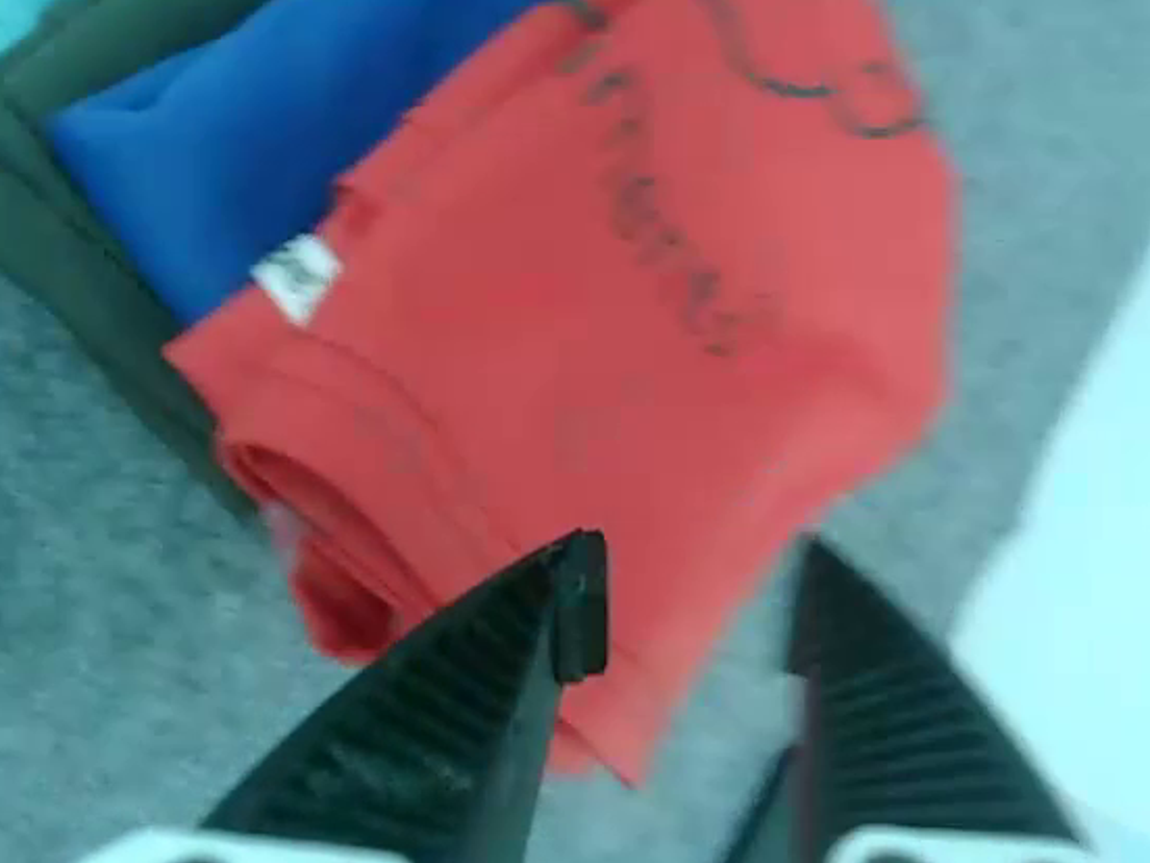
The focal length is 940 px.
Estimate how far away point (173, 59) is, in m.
0.141
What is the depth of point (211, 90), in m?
0.138
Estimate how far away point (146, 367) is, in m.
0.153
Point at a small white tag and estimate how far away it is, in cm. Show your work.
Position in the image: (296, 280)
Edge pixels: (279, 250), (321, 300)
Size in the image = √((321 − 279)² + (300 − 250)²) = 65 px
Real size ≈ 1.0 cm
Depth = focal length × real size / size in the image = 940 × 1.0 / 65 = 14.5 cm
